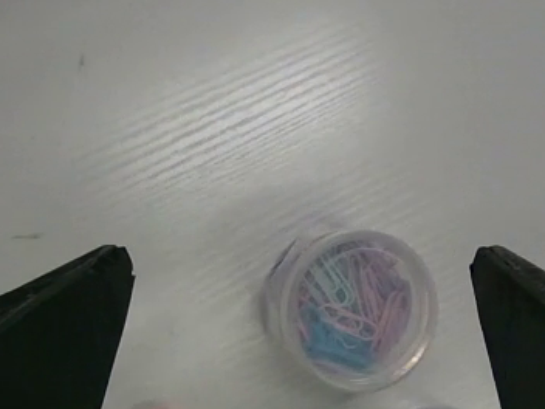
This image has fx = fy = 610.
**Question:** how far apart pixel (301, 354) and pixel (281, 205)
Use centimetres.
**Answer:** 7.0 centimetres

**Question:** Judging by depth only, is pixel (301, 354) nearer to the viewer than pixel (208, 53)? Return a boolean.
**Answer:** true

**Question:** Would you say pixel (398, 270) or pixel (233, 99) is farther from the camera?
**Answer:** pixel (233, 99)

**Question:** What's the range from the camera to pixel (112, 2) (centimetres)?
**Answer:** 26.6 centimetres

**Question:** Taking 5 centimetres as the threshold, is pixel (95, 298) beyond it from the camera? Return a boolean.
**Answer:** true

